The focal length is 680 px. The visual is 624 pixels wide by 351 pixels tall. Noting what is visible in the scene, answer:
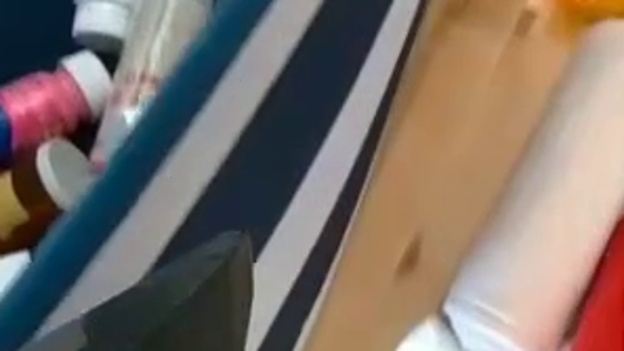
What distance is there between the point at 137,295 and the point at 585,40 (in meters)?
0.283

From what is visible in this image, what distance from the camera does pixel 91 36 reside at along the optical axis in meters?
0.395

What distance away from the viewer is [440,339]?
293 mm

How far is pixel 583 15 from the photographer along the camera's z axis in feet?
1.128

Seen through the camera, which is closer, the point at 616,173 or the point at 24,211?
the point at 616,173

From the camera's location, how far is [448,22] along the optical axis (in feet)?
1.251

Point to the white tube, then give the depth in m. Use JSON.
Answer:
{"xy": [564, 188], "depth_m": 0.293}

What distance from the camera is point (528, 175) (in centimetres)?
30.4

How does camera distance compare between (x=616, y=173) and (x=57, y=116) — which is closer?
(x=616, y=173)

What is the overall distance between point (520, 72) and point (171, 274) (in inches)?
12.05

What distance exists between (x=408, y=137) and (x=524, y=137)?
6.2 cm

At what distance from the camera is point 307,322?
32.6 cm

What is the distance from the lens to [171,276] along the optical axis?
0.295ft

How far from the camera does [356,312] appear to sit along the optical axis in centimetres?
34.4

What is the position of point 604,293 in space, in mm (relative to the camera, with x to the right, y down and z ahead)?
(122, 49, 276)

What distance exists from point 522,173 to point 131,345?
0.264 meters

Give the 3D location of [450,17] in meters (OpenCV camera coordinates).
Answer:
(0.080, -0.091, 0.382)
